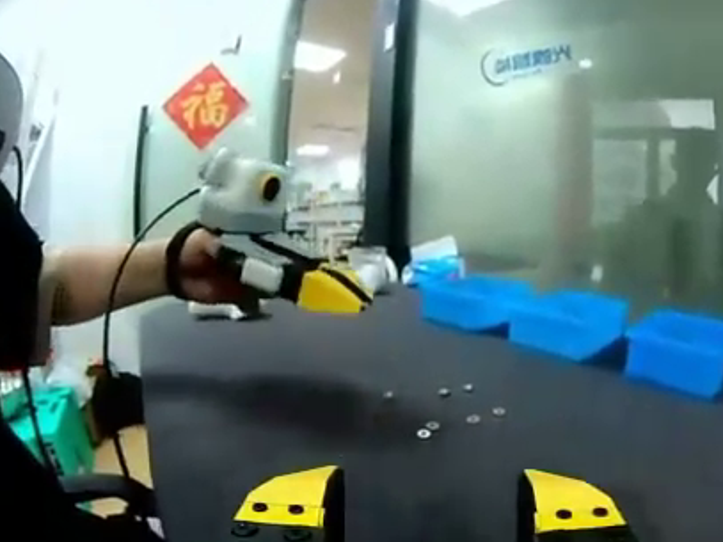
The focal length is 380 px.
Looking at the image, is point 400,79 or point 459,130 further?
point 400,79

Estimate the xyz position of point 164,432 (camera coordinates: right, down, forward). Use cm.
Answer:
(-16.3, 12.1, 25.0)

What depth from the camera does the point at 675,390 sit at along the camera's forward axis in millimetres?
261

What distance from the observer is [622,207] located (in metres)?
0.55

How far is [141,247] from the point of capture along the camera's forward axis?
1.081 ft

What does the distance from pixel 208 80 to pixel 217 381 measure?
1.75 meters

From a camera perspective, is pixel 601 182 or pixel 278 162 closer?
pixel 601 182

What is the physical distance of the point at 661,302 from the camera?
49.1 centimetres

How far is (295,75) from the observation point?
1.79m

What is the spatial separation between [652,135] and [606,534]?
68.1 cm

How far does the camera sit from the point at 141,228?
1.57m

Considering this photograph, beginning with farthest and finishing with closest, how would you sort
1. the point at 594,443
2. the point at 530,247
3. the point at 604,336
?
the point at 530,247 > the point at 604,336 > the point at 594,443

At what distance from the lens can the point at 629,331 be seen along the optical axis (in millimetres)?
312

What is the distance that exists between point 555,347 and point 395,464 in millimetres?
270

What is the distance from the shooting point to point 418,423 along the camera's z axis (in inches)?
10.56

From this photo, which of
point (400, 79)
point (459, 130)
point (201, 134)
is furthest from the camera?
point (201, 134)

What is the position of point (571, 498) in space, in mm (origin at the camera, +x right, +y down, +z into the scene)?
(51, 59, 72)

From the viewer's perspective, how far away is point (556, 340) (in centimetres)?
38.7

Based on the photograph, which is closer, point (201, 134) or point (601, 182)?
point (601, 182)

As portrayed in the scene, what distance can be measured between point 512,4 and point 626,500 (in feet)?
3.17

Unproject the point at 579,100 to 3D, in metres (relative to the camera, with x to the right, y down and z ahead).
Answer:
(0.407, -0.347, 0.591)

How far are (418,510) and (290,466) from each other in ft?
0.29

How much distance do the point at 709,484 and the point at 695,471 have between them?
0.055 feet
